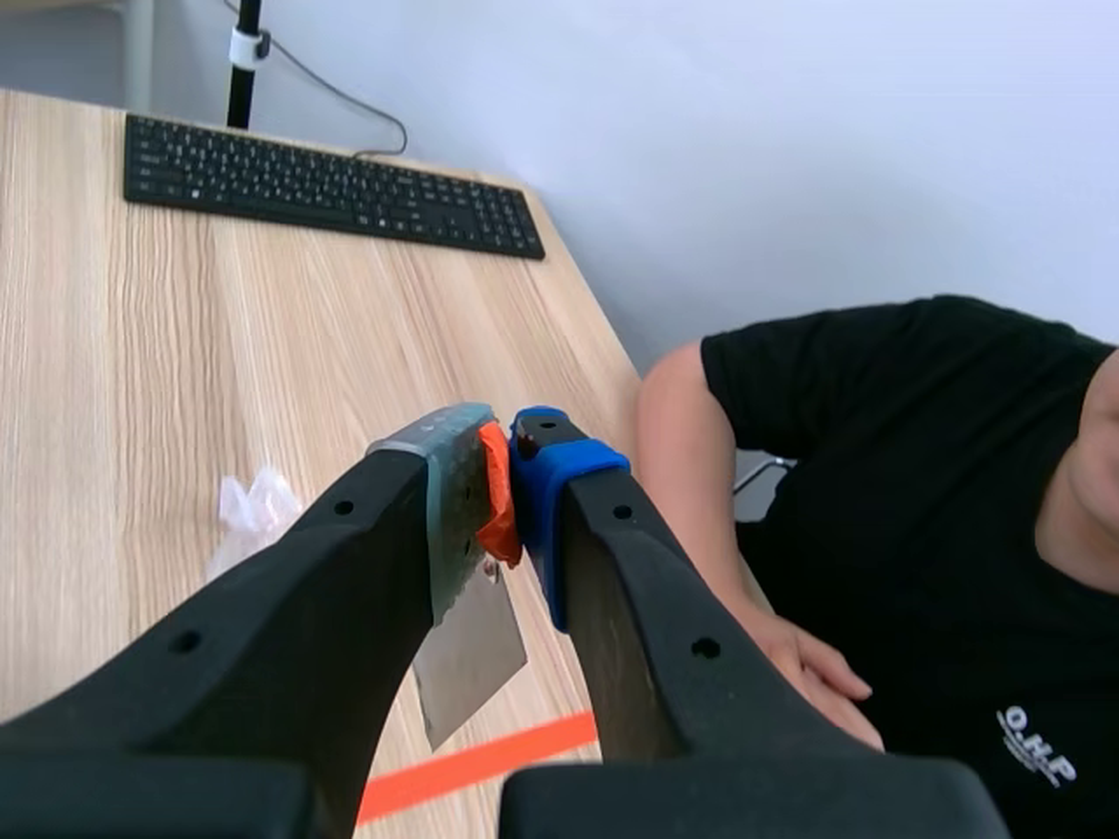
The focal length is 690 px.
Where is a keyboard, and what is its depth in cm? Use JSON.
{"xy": [334, 184], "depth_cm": 69.3}
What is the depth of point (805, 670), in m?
0.503
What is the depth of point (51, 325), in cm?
47.6
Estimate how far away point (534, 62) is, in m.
0.788
